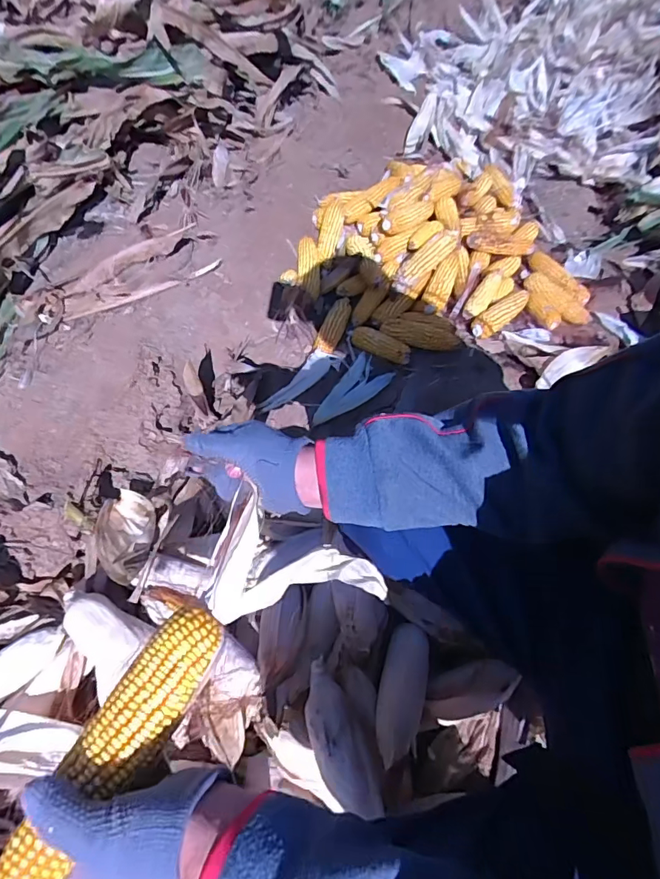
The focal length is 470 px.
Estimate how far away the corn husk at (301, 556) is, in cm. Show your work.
Edge pixels: (206, 592), (387, 591)
Real span ~ 16.8 cm
Apparent span = sqrt((387 - 206)**2 + (592 - 591)**2) = 181 px
Distance = focal length * real span / apparent span = 470 * 16.8 / 181 = 43.6 cm
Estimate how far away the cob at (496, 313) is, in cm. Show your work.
Edge pixels: (474, 337), (527, 292)
Real span ~ 16.0 cm
Apparent span = sqrt((527 - 474)**2 + (337 - 292)**2) = 70 px
Distance = focal length * real span / apparent span = 470 * 16.0 / 70 = 107.4 cm
